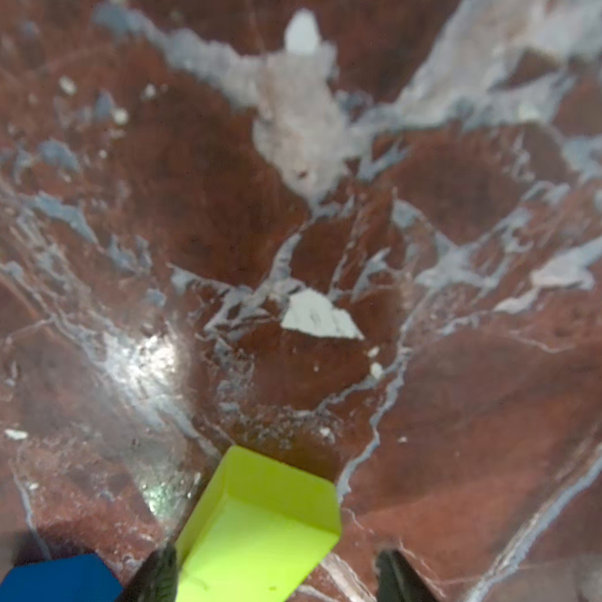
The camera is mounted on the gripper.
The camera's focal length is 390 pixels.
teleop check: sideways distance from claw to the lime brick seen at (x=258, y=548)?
0.5 cm to the left
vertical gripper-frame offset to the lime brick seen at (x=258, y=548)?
0.6 cm up
